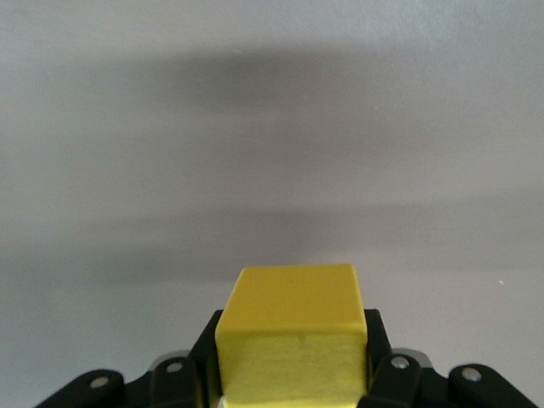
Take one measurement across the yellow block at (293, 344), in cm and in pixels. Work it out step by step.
Actual span ≈ 4.9 cm
Opposite edges: (216, 344), (366, 344)
Span in the image = 366 - 216 = 150 px
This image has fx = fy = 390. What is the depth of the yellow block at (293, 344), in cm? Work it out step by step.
Depth = focal length × actual span / span in the image = 390 × 4.9 / 150 = 12.7 cm
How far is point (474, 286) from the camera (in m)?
0.267
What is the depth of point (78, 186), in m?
0.253
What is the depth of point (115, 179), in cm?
25.0
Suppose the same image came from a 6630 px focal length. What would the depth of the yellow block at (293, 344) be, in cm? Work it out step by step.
Depth = focal length × actual span / span in the image = 6630 × 4.9 / 150 = 216.6 cm
